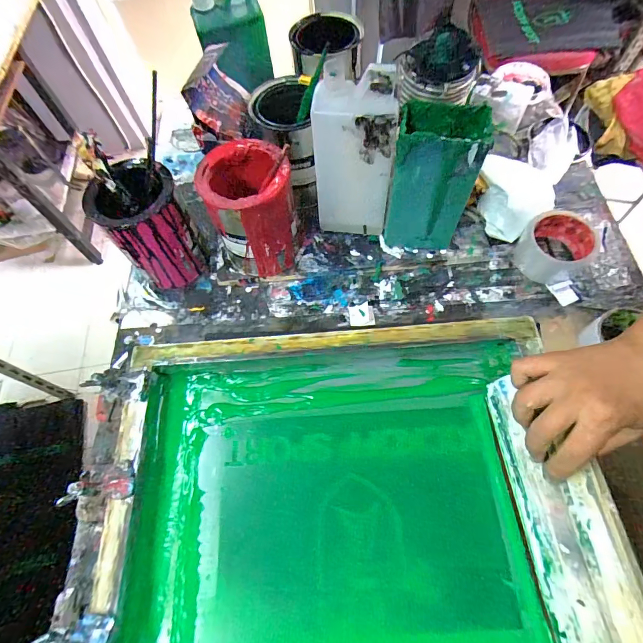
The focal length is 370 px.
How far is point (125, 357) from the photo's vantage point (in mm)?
506

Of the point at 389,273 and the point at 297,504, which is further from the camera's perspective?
the point at 389,273

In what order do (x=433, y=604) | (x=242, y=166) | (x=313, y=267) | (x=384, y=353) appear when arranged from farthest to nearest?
(x=313, y=267), (x=384, y=353), (x=242, y=166), (x=433, y=604)

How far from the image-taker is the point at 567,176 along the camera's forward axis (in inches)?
23.92

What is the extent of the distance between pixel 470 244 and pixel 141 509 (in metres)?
0.535

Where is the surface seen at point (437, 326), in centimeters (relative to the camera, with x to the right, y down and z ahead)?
(14.5, 0.6, 46.4)

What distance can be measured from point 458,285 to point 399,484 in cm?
28.0

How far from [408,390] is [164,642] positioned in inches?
14.53

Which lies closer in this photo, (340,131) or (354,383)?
(340,131)

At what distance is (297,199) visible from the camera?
54.7cm

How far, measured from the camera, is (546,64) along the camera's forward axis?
4.482 ft

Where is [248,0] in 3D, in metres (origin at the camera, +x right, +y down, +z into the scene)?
(-0.095, -0.419, 0.483)

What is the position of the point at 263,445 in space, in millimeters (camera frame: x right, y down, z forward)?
(-70, 150, 449)

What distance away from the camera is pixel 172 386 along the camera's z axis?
47.1 centimetres

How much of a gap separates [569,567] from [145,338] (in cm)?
53.7

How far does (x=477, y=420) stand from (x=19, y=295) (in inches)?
67.55

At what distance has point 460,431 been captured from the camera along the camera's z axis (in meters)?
0.443

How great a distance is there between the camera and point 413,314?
517 millimetres

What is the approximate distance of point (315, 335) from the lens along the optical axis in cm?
46.5

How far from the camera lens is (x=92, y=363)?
1.438 meters

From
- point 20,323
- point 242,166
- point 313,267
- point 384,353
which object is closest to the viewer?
point 242,166

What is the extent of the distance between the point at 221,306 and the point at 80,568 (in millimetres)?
344

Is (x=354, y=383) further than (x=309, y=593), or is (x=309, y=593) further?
(x=354, y=383)
